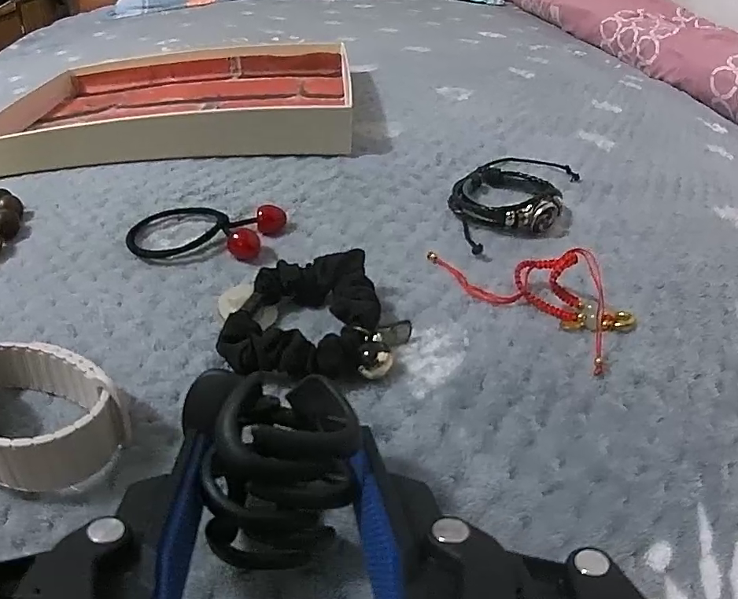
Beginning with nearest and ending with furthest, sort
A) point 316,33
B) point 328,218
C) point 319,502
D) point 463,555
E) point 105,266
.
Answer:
point 463,555, point 319,502, point 105,266, point 328,218, point 316,33

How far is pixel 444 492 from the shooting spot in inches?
5.23

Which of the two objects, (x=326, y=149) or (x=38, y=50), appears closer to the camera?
(x=326, y=149)

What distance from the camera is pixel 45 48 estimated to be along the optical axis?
0.893 metres

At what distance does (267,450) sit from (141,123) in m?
0.282

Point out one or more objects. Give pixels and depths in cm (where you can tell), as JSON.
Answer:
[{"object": "black scrunchie", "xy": [305, 324]}, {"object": "red cord bracelet", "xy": [565, 292]}, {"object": "pink bolster", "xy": [706, 64]}, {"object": "white-strapped watch", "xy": [22, 417], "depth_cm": 14.0}, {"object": "black coil hair tie", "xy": [282, 457]}, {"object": "black leather bracelet", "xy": [510, 198]}]

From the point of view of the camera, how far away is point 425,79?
18.99 inches

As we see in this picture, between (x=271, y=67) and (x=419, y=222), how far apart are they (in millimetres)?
339

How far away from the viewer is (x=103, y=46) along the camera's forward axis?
30.98 inches

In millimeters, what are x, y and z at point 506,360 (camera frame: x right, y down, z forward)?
(52, 22, 175)

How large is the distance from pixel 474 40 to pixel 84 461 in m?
0.821

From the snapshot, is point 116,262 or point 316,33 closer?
point 116,262

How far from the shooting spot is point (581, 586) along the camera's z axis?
62 mm

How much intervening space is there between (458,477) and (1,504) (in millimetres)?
144

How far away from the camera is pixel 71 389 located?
5.76 inches

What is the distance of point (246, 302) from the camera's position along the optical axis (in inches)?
7.44

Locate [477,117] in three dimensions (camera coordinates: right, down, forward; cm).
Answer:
(9.8, -15.4, 38.9)

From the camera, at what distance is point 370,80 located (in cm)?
47.2
